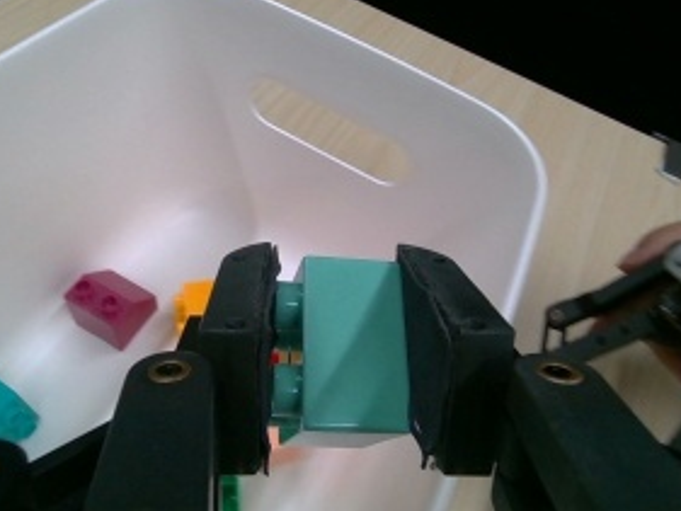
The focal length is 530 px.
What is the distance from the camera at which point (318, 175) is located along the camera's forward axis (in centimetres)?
27.2

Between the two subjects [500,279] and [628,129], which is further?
[628,129]

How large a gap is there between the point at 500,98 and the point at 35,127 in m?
0.386

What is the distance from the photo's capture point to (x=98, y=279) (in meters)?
0.254

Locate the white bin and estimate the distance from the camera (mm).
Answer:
[141,107], 244 mm

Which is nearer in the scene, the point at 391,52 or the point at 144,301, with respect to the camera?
the point at 144,301

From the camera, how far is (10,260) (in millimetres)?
217

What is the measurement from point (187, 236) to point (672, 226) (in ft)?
0.818

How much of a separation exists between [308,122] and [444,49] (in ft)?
0.573

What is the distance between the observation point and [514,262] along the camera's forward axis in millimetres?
169

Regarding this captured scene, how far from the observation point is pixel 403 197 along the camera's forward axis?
25.6 cm

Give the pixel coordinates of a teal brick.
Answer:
(355,337)

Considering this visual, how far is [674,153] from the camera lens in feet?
1.560

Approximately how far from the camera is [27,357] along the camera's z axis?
24.9cm

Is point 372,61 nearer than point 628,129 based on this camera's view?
Yes

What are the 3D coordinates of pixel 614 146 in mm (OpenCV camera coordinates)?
(228, -91, 465)

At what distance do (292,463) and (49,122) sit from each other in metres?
0.191

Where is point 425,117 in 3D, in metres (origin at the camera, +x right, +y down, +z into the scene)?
(0.034, -0.057, 0.221)

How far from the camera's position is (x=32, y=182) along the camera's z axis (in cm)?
20.7
